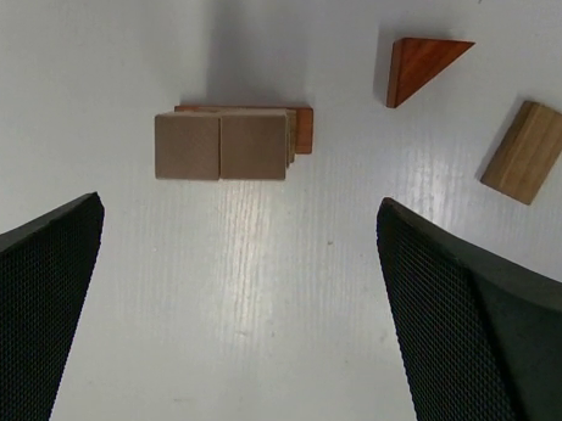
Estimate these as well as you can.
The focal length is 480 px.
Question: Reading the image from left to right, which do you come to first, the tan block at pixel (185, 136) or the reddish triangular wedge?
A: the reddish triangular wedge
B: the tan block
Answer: B

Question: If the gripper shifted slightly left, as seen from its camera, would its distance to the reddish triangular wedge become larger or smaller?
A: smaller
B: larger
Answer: B

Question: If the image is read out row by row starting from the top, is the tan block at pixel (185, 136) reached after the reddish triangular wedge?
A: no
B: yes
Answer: B

